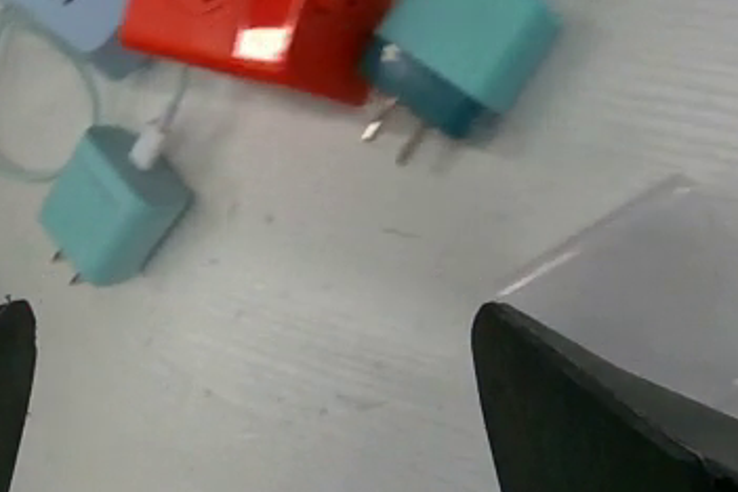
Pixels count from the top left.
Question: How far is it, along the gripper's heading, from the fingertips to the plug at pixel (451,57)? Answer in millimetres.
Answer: 102 millimetres.

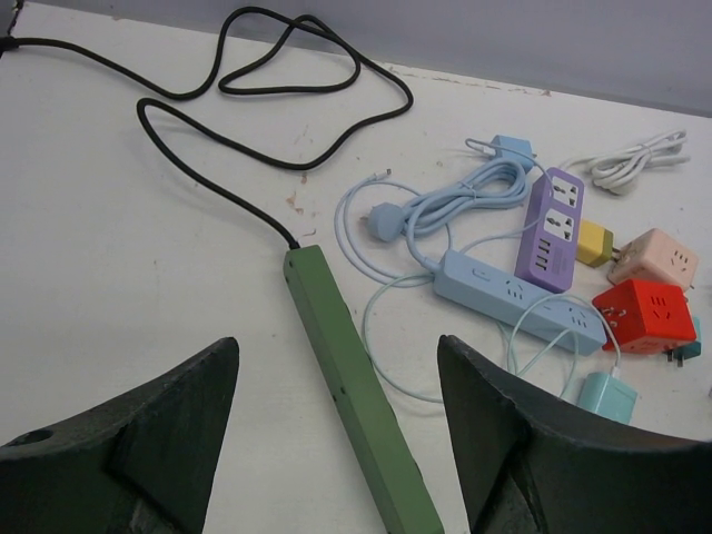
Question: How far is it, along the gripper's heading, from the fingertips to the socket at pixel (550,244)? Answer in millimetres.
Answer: 241 millimetres.

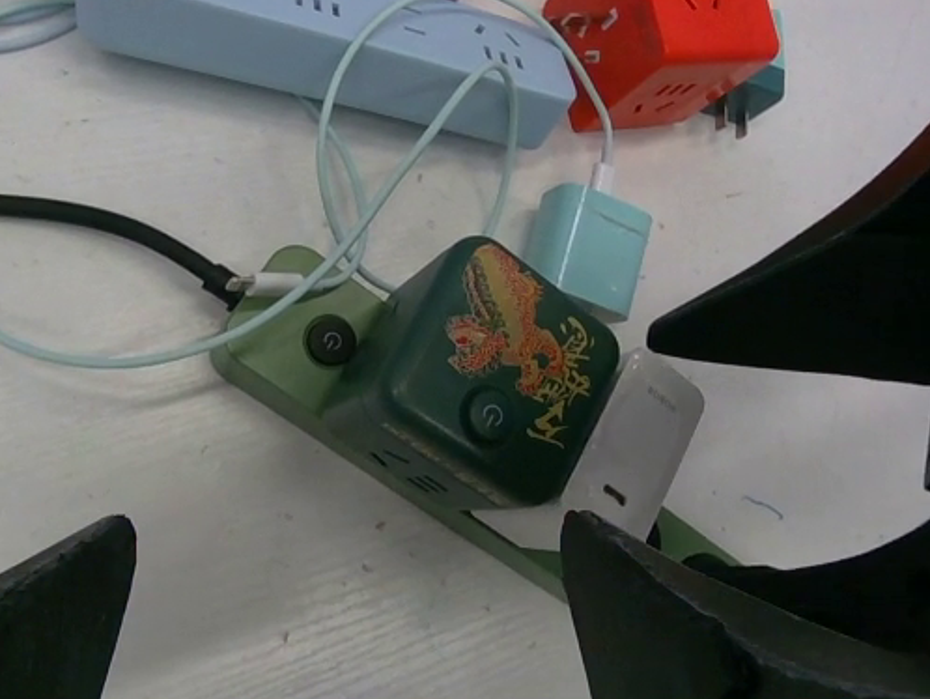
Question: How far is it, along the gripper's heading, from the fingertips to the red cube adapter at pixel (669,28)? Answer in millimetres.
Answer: 191 millimetres.

